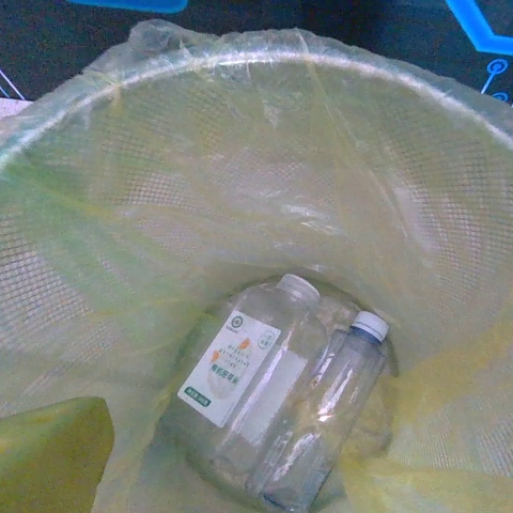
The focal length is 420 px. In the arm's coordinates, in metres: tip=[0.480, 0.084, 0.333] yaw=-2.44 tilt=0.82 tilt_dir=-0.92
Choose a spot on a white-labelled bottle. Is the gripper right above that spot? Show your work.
White-labelled bottle: pixel (250, 374)
Where the gripper would land: (300, 419)
Offset right in the image ≈ -0.040 m
Offset up in the image ≈ 0.034 m
Image right, in the arm's axes = (cos(yaw), sin(yaw)) = (cos(-2.44), sin(-2.44)) = (-0.764, -0.645)
Image up, in the arm's axes = (-sin(yaw), cos(yaw)) = (0.645, -0.764)
Move = offset right * image right + offset up * image up = -0.040 * (-0.764, -0.645) + 0.034 * (0.645, -0.764) = (0.052, 0.000) m
New position = tip + move = (0.480, 0.084) + (0.052, 0.000) = (0.532, 0.084) m
Length of the move = sqrt(0.052^2 + 0.000^2) = 0.052 m
Lined up (within 0.02 m)? 0.052 >= 0.02, so no
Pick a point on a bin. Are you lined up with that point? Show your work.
Bin: pixel (288, 59)
Where the gripper would land: (300, 419)
Offset right in the image ≈ -0.008 m
Offset up in the image ≈ 0.143 m
Image right, in the arm's axes = (cos(yaw), sin(yaw)) = (cos(-2.44), sin(-2.44)) = (-0.764, -0.645)
Image up, in the arm's axes = (-sin(yaw), cos(yaw)) = (0.645, -0.764)
Move = offset right * image right + offset up * image up = -0.008 * (-0.764, -0.645) + 0.143 * (0.645, -0.764) = (0.098, -0.104) m
New position = tip + move = (0.480, 0.084) + (0.098, -0.104) = (0.578, -0.020) m
Length of the move = sqrt(0.098^2 + (-0.104)^2) = 0.143 m
Lined up (within 0.02 m)? 0.143 >= 0.02, so no
